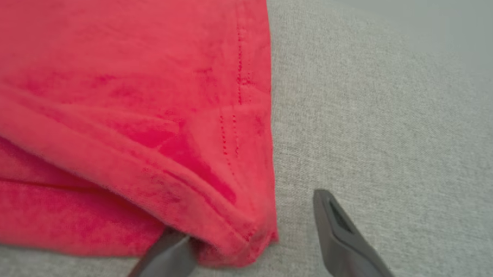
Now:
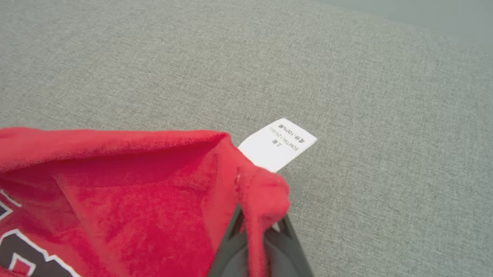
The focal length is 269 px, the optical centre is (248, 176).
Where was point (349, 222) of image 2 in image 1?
[336, 170]
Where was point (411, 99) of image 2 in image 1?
[357, 45]
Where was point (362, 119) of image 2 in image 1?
[315, 60]
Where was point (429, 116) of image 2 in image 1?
[380, 60]
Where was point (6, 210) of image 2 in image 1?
out of view
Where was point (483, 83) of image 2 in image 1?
[413, 38]
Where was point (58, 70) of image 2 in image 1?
out of view
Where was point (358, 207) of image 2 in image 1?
[340, 151]
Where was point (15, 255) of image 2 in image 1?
out of view
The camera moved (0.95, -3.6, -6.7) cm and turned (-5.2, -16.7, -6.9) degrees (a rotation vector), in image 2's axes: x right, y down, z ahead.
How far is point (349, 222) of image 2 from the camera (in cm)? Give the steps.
In image 1: (336, 170)
Lens distortion: small
Corrected for the turn = (336, 170) rotated by (5.2, 16.7, 6.9) degrees = (437, 160)
Shift in x = 437 - 349 = 88 px
Pixels from centre = 437 - 248 = 189 px
Depth = (focal length * move right - pixels from centre * move ahead) / shift = (269 * 0.95 - 189 * (-6.7)) / 88 = (255.55 - (-1266.3)) / 88 = 1521.85 / 88 = 17.3 cm
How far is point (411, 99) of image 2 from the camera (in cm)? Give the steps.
In image 1: (357, 45)
Lens distortion: small
Corrected for the turn = (357, 45) rotated by (5.2, 16.7, 6.9) degrees = (497, 5)
Shift in y = 5 - 99 = -94 px
Pixels from centre = 5 - 176 = -171 px
Depth = (focal length * move down - pixels from centre * move ahead) / shift = (269 * (-3.6) - (-171) * (-6.7)) / (-94) = (-968.4 - 1145.7) / (-94) = -2114.1 / (-94) = 22.5 cm
